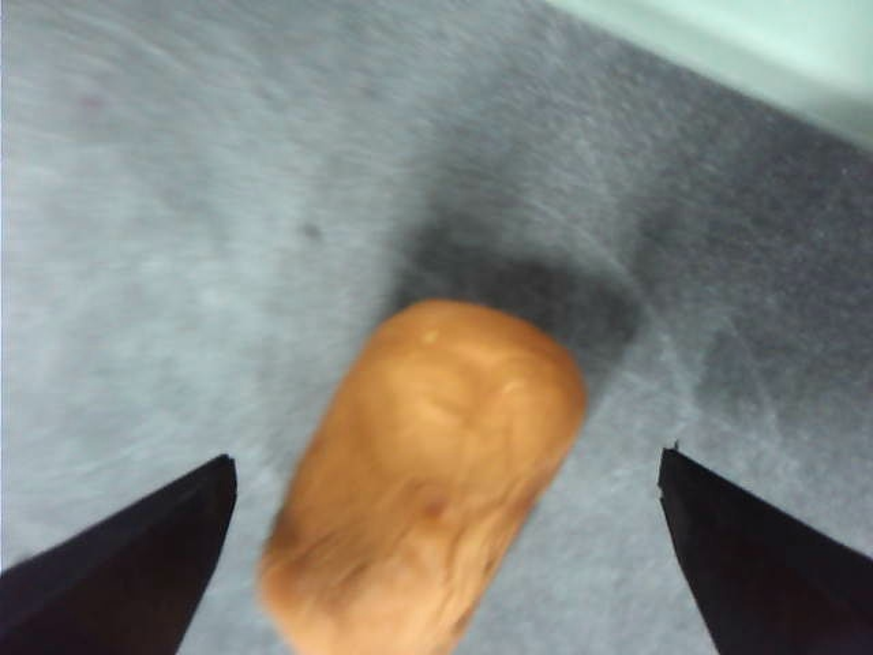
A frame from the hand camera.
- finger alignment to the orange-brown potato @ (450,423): 0.0 in to the left / 0.7 in up
